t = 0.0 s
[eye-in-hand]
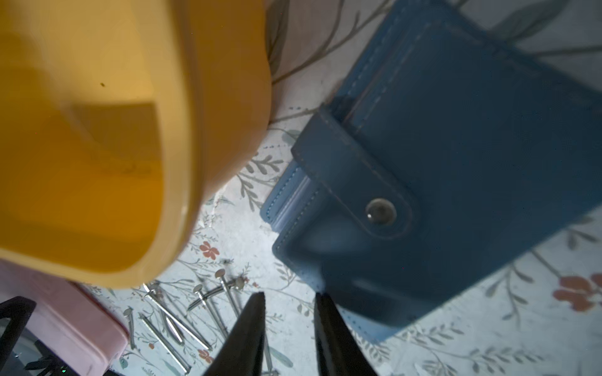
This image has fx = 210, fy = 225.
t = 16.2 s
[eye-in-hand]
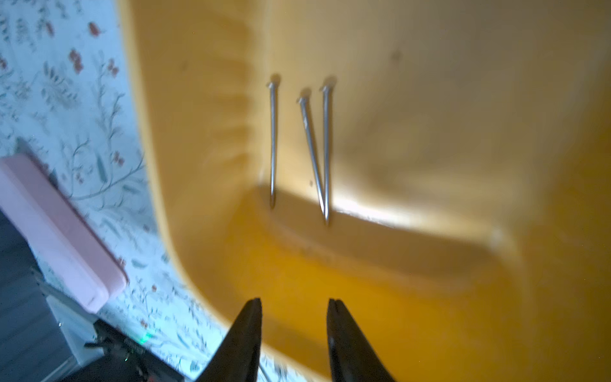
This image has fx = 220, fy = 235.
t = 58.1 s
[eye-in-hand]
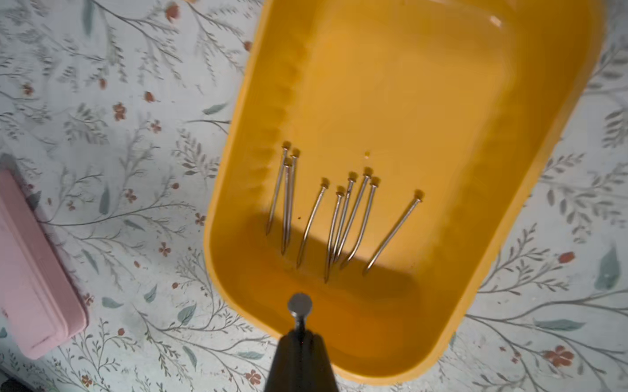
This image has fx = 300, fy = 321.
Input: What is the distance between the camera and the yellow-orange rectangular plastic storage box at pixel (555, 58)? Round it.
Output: 6 inches
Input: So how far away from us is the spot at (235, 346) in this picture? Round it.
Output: 12 inches
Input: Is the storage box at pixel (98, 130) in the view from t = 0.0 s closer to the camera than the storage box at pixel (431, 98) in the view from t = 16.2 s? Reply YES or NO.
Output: NO
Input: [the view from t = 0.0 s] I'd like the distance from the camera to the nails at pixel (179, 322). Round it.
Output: 7 inches
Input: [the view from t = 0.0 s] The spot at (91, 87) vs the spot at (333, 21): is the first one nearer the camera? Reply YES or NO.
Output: NO
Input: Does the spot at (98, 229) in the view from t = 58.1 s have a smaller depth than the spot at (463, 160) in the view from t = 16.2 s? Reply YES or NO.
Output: NO
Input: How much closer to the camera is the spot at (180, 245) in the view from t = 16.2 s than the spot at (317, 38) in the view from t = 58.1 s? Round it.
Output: 4 inches
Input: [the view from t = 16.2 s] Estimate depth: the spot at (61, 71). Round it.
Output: 7 inches
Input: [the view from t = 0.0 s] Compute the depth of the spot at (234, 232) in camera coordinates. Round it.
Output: 5 inches
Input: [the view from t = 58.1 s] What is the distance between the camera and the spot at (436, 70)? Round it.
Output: 8 inches
